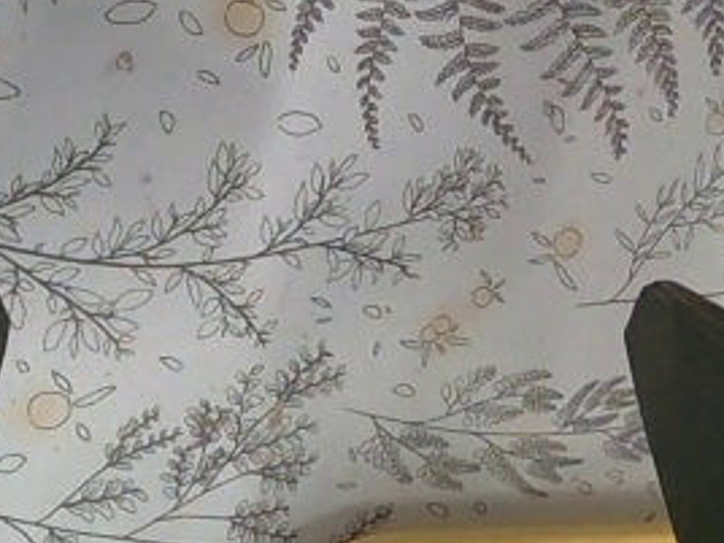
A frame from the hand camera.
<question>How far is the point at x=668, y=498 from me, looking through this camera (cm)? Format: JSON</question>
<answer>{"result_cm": 14.2}</answer>
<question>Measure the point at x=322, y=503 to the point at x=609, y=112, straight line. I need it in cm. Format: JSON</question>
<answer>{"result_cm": 12.2}</answer>
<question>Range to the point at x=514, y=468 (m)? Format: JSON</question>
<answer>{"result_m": 0.287}</answer>
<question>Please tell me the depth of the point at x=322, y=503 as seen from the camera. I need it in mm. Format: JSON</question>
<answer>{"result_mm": 263}</answer>
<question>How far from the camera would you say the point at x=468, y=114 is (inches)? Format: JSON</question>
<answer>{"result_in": 9.9}</answer>
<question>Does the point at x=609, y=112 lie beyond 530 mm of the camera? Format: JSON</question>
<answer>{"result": false}</answer>
